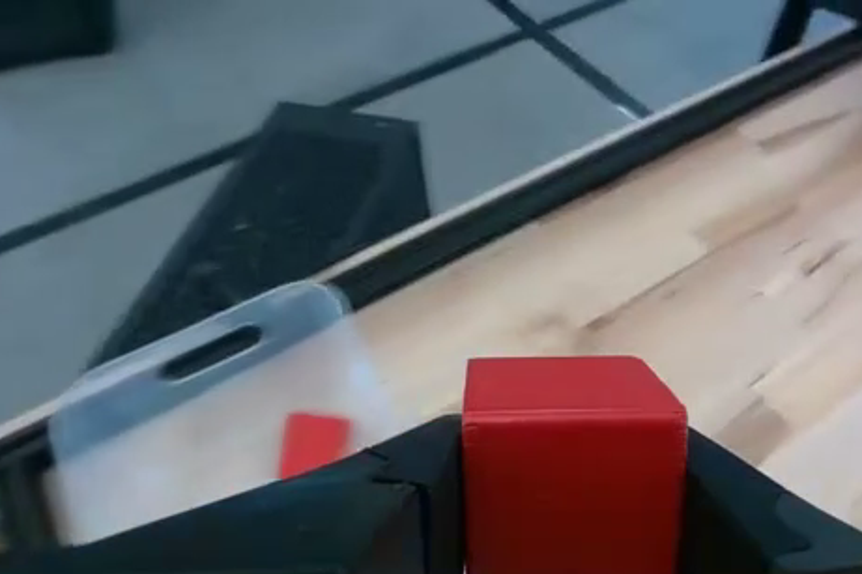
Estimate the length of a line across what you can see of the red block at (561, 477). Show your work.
True size: about 3.0 cm
Edges: (464, 479), (685, 475)
Apparent size = sqrt((685 - 464)^2 + (479 - 475)^2) = 221 px
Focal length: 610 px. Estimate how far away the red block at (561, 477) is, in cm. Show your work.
Depth = focal length * true size / apparent size = 610 * 3.0 / 221 = 8.3 cm
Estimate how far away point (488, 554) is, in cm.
8.6
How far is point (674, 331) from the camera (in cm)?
40.6
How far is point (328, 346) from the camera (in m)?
0.40
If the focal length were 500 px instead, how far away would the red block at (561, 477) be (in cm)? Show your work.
Depth = focal length * true size / apparent size = 500 * 3.0 / 221 = 6.8 cm
